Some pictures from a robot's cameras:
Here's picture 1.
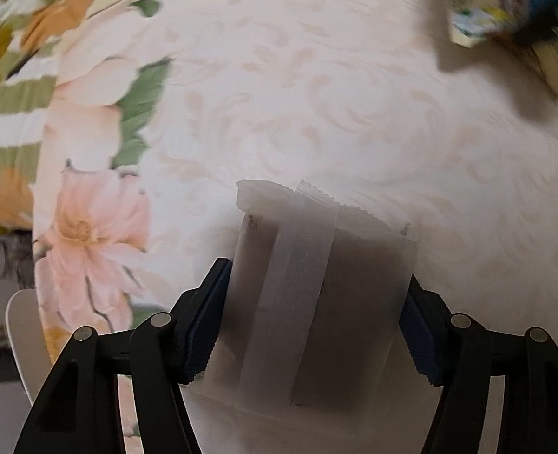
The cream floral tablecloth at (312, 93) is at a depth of 13.0cm.
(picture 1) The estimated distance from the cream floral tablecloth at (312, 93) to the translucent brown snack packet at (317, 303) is 9.9cm.
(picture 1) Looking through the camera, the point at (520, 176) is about 11.7cm away.
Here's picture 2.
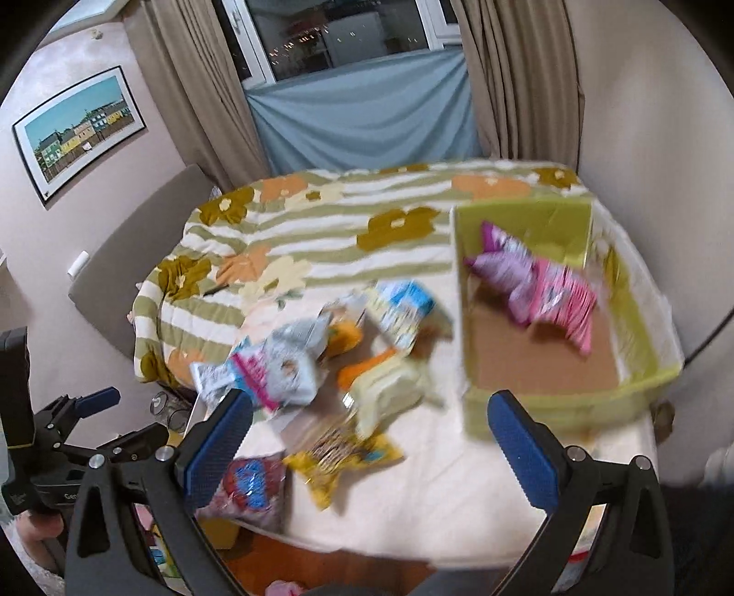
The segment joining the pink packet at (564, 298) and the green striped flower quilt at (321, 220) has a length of 90.3cm.
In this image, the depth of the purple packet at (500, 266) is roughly 33.1cm.
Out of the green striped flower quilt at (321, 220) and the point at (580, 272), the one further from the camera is the green striped flower quilt at (321, 220).
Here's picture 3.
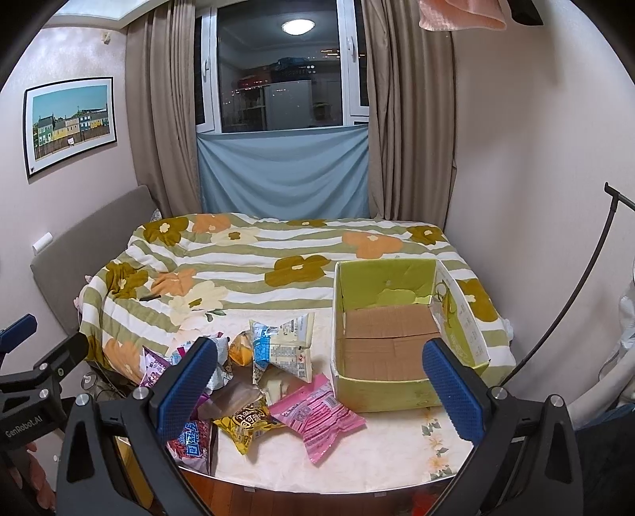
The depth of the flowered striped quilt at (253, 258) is 112.7cm.
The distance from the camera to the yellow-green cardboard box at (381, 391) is 30.9cm.
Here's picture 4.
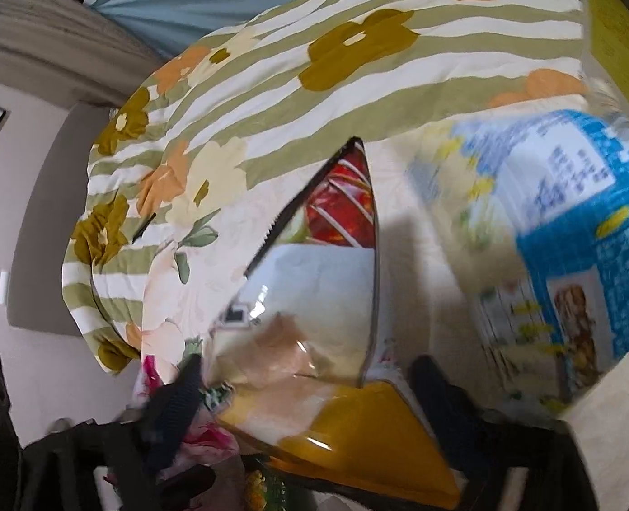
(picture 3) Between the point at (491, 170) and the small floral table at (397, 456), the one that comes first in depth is the small floral table at (397, 456).
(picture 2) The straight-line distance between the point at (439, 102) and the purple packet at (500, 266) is 131.5cm.
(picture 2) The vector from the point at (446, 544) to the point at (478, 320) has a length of 29.9cm.
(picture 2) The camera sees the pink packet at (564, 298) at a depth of 29.4cm.
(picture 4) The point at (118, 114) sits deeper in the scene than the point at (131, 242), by 12.9cm.
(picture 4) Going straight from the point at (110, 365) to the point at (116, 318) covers 14.3cm.
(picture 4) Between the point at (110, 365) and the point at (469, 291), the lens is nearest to the point at (469, 291).
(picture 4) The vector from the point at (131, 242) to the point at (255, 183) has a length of 46.5cm.
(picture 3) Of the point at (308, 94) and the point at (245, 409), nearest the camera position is the point at (245, 409).
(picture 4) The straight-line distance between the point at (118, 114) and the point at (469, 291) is 124.3cm.
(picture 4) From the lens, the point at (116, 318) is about 62.8cm away.
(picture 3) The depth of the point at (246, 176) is 158.3cm.
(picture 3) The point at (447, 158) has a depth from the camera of 125.4cm.
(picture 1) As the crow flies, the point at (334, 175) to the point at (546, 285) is 14.4cm.
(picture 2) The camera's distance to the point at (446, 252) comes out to 75.0cm.
